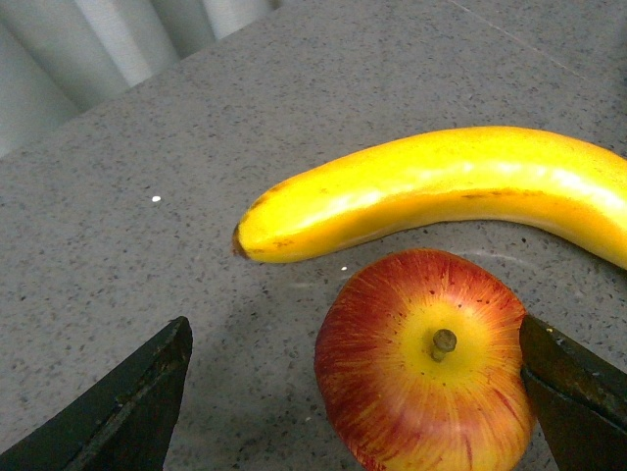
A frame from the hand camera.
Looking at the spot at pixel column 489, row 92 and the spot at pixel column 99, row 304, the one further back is the spot at pixel column 489, row 92.
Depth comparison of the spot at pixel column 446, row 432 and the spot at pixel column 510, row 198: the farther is the spot at pixel column 510, row 198.
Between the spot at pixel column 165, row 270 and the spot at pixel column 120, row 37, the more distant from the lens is the spot at pixel column 120, row 37.
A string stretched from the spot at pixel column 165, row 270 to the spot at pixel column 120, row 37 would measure 16.7 cm.
